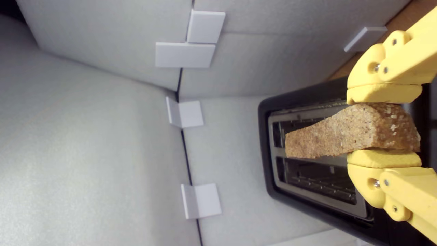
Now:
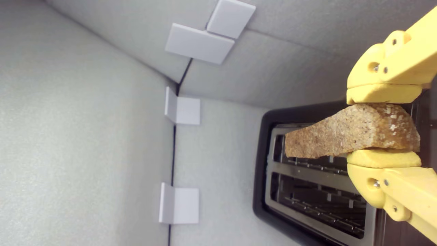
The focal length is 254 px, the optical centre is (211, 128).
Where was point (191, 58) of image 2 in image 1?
[181, 68]
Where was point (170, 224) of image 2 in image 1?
[197, 219]
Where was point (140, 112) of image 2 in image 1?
[147, 127]
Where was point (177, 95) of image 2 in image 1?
[177, 101]
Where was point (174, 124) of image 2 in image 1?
[181, 129]
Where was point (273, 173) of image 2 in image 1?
[277, 157]
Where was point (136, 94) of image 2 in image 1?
[140, 112]
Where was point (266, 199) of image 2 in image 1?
[276, 181]
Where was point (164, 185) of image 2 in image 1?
[183, 186]
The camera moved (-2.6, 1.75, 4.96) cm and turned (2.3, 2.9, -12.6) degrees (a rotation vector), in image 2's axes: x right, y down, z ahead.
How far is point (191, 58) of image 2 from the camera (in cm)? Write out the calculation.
In image 1: (181, 68)
Lens distortion: small
With the camera's turn undone = (181, 68) rotated by (-2.3, -2.9, 12.6) degrees = (181, 72)
Disparity in y = 72 - 58 = 14 px
Pixels from centre = 72 - 128 = -56 px
Depth = (focal length × move down - pixels from centre × move ahead) / disparity = (254 × 1.75 - (-56) × 4.96) / 14 = (444.5 - (-277.76)) / 14 = 722.26 / 14 = 51.6 cm
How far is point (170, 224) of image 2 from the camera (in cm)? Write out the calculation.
In image 1: (197, 219)
Lens distortion: small
With the camera's turn undone = (197, 219) rotated by (-2.3, -2.9, 12.6) degrees = (163, 224)
Disparity in x = 163 - 170 = -7 px, too small to triangulate
Depth ≈ 51.0 cm
